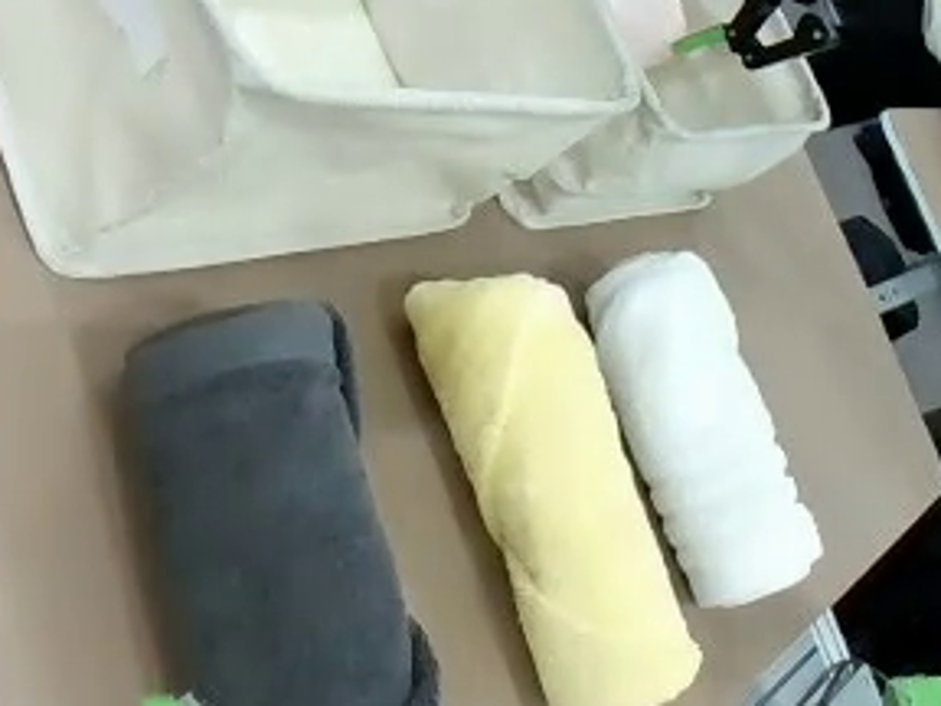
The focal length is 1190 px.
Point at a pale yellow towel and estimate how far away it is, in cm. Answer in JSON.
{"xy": [508, 354], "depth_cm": 54.6}
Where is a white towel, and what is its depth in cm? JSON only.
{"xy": [687, 403], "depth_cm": 66.3}
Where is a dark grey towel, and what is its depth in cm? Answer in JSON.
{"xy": [289, 625], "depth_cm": 38.5}
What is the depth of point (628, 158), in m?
0.67
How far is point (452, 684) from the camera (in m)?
0.52
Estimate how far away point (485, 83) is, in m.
0.62
